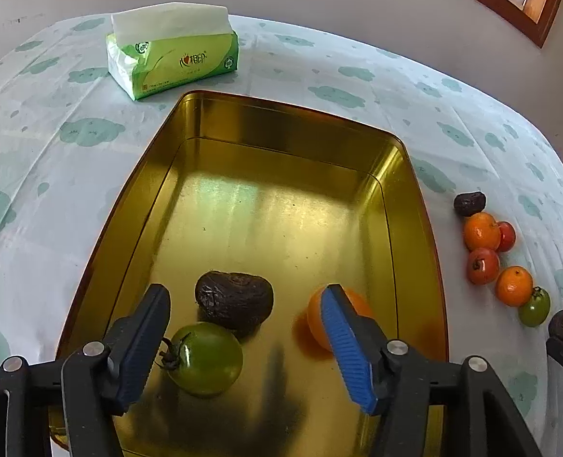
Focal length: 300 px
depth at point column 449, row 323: 19 cm
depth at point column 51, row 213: 17 cm
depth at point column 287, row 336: 16 cm
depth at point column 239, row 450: 12 cm
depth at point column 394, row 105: 36 cm
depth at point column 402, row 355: 8 cm
